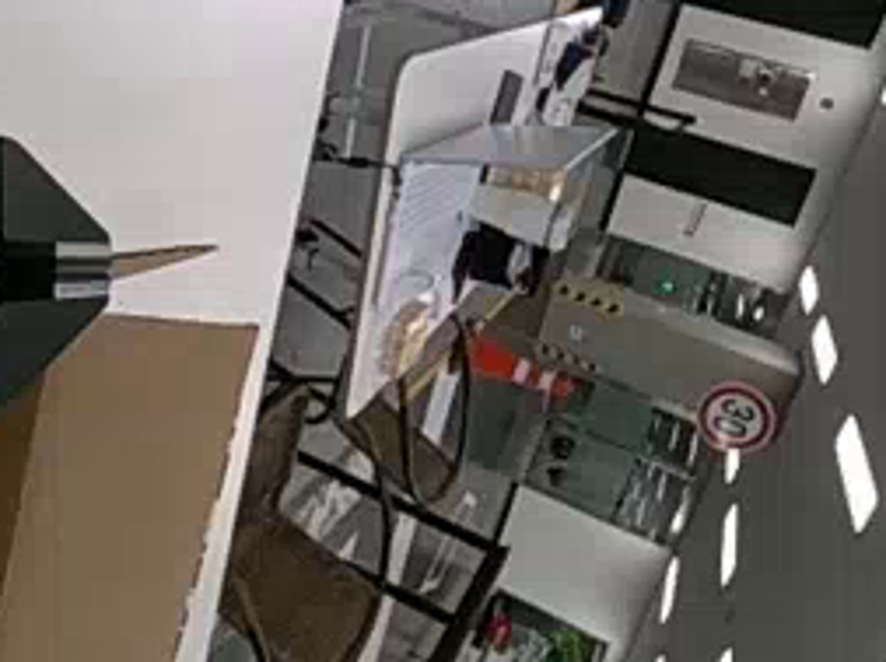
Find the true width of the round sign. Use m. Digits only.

0.43

